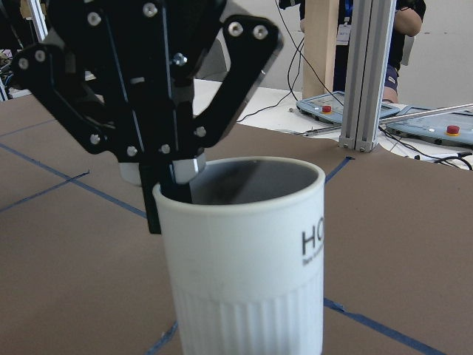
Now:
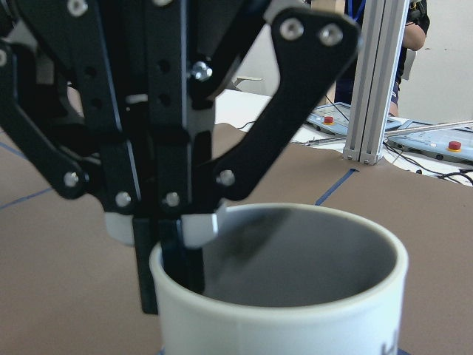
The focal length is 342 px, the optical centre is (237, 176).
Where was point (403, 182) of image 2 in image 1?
[398, 167]
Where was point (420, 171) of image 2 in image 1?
[418, 156]
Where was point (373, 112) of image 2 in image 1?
[367, 98]
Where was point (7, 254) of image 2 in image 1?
[12, 252]
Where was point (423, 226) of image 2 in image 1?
[418, 210]
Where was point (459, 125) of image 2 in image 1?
[458, 109]
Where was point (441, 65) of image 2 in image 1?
[441, 49]
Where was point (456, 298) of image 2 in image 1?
[448, 278]
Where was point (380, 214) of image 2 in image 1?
[375, 200]
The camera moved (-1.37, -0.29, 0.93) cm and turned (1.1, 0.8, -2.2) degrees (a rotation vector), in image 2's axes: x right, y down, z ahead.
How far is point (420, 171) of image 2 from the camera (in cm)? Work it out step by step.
Match in image 1: (418, 156)
Lens distortion: small
With the camera's turn undone = (418, 156) rotated by (-1.1, -0.8, 2.2) degrees = (412, 170)
Parallax in x = 412 − 420 = -8 px, too small to triangulate
Estimated depth ≈ 85.7 cm
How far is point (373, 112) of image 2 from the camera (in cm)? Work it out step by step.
Match in image 1: (367, 98)
Lens distortion: small
With the camera's turn undone = (367, 98) rotated by (-1.1, -0.8, 2.2) degrees = (364, 110)
Parallax in x = 364 − 373 = -9 px, too small to triangulate
Estimated depth ≈ 60.9 cm
